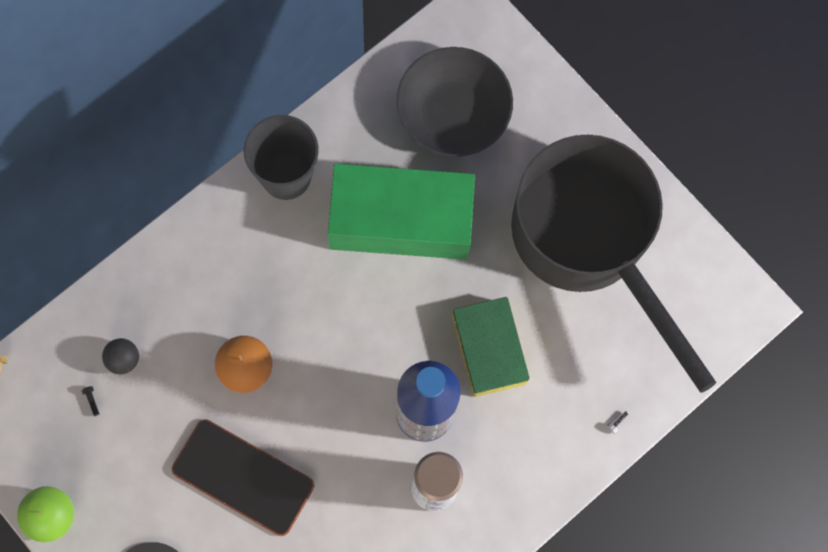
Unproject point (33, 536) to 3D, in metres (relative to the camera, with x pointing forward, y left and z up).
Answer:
(1.581, 0.425, -0.290)

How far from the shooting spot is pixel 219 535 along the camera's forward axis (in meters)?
1.63

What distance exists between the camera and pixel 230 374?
63.79 inches

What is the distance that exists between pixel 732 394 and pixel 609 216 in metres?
0.96

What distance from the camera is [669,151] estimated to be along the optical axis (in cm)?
269.2

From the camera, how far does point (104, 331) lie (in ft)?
5.53

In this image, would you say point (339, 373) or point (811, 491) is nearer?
point (339, 373)

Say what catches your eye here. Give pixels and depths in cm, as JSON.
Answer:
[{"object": "bottle", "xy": [427, 400], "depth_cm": 148.8}, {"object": "pot", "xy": [596, 228], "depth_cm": 172.9}]

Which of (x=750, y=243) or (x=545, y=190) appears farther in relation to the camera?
(x=750, y=243)

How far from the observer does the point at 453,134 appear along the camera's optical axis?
1.75m

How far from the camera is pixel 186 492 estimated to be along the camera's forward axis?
1.64 meters

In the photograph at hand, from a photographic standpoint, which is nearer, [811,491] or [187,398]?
[187,398]

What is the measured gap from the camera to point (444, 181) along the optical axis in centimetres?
167.1

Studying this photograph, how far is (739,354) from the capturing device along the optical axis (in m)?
1.70

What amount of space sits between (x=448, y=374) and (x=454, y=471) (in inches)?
4.12

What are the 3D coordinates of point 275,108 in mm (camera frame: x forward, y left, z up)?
(2472, 241, 292)

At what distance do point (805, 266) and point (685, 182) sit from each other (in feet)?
0.89

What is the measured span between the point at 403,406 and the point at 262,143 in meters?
0.39
